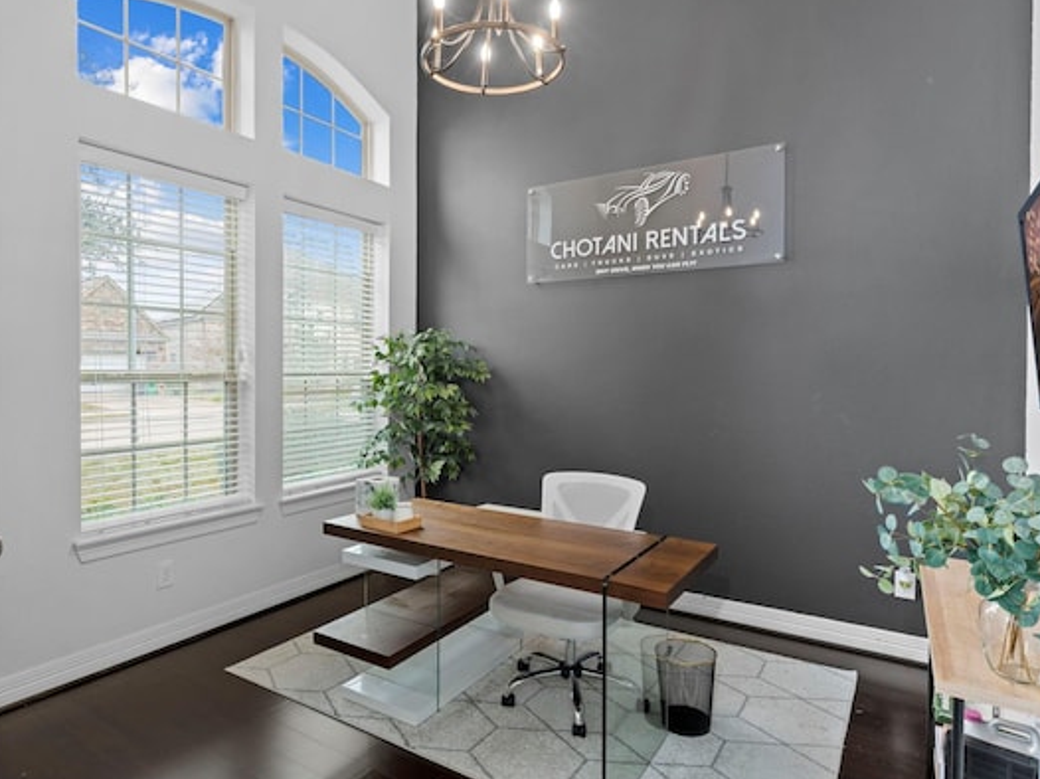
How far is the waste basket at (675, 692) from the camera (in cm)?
246.5
